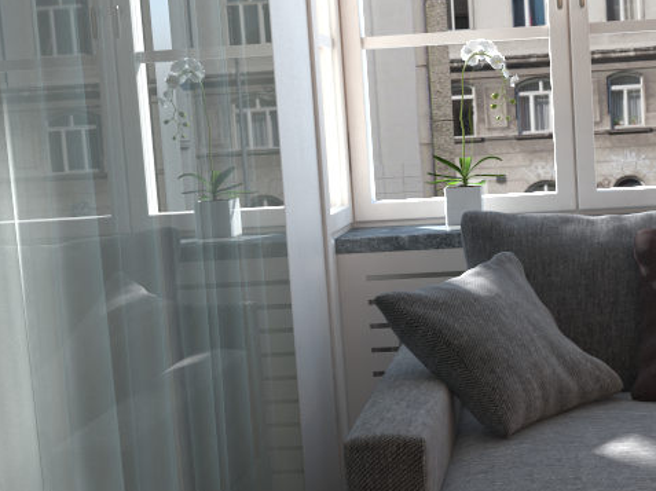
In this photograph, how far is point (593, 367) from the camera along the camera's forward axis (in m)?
2.79

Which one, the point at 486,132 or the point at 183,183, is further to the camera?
the point at 486,132

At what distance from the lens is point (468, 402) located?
2.63 metres

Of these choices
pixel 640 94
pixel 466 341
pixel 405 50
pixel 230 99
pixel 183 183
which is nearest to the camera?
pixel 183 183

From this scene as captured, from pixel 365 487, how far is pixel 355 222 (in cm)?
163

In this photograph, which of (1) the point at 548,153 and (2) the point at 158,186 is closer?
(2) the point at 158,186

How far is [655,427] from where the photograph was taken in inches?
100

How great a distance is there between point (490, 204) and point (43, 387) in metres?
2.38

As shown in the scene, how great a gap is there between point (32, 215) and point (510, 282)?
1.62 m

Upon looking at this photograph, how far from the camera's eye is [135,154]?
1.84m

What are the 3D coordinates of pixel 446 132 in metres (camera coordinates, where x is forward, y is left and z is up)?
(60.20, -5.88, 5.60)

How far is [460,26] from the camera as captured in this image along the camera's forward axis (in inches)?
2381

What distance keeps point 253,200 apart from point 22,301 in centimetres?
114

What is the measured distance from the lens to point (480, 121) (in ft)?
198

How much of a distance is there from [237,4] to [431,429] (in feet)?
3.07

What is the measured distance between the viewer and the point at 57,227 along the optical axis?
60.5 inches

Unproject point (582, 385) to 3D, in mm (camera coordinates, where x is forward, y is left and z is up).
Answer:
(2742, -582, -322)

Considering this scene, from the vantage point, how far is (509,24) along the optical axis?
195ft

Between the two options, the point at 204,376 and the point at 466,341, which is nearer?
the point at 204,376

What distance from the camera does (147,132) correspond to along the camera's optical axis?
1.90m

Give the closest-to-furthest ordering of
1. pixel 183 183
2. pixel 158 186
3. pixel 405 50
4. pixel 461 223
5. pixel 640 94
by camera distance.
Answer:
pixel 158 186 → pixel 183 183 → pixel 461 223 → pixel 640 94 → pixel 405 50

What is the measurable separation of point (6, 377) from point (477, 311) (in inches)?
59.2

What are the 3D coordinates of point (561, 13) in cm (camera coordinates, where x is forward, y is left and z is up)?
(359, -70, 69)
